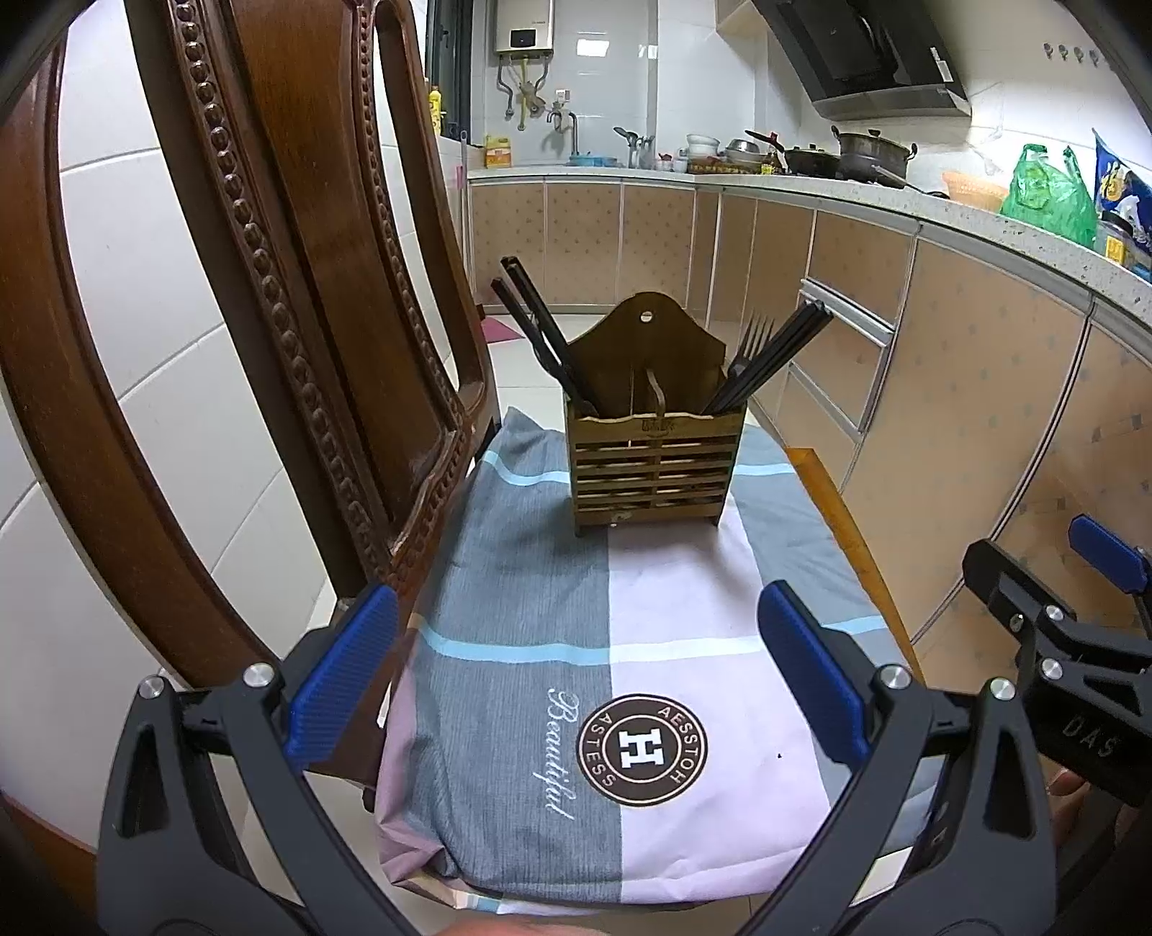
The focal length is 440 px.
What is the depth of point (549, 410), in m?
1.458
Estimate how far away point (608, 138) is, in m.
2.077
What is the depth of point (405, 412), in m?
0.290
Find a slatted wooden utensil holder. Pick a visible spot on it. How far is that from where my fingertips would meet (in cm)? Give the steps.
Where the fingertips would meet: pixel (576, 572), depth ≈ 13.1 cm
Slatted wooden utensil holder: pixel (654, 469), depth ≈ 36.2 cm
Forward = object depth − fingertip depth = 36.2 − 13.1 = 23.1 cm
Right of the fingertips ≈ 6.4 cm
Down from the fingertips ≈ -2.5 cm
Total distance = √(forward² + right² + down²) = √(23.1² + 6.4² + (-2.5)²) = 24.1 cm
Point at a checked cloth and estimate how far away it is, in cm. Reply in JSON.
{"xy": [519, 598], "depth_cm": 34.5}
